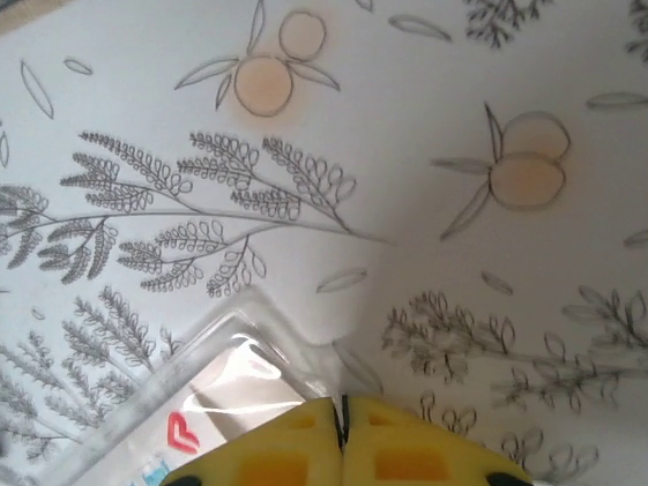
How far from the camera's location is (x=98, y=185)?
3.99 inches

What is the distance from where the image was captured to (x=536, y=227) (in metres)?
0.071

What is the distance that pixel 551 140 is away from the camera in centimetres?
6.7

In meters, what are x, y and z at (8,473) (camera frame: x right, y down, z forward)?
(-0.106, 0.078, 0.152)

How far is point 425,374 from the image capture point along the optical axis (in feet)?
0.282

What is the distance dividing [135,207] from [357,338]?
0.056 meters

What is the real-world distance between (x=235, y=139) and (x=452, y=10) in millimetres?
43

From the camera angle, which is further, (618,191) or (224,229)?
(224,229)

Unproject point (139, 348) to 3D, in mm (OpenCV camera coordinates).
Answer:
(-46, 26, 112)

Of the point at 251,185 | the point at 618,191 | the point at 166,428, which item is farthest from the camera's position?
the point at 166,428

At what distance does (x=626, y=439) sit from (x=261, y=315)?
0.071m

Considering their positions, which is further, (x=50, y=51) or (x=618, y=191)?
(x=50, y=51)

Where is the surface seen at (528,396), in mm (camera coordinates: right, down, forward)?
(37, 28, 80)

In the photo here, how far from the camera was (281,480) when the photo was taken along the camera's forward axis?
0.072 m

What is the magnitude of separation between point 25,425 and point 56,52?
0.113 metres

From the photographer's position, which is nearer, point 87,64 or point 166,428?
point 87,64

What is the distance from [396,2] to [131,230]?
0.072 meters

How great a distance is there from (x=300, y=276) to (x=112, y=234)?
0.047m

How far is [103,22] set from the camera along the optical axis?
0.089 meters

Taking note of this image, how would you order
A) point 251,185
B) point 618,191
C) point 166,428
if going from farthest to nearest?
1. point 166,428
2. point 251,185
3. point 618,191

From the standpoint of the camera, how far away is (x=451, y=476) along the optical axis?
6.3 cm

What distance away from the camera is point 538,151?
6.8 cm

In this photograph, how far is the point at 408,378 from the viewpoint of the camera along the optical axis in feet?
0.287
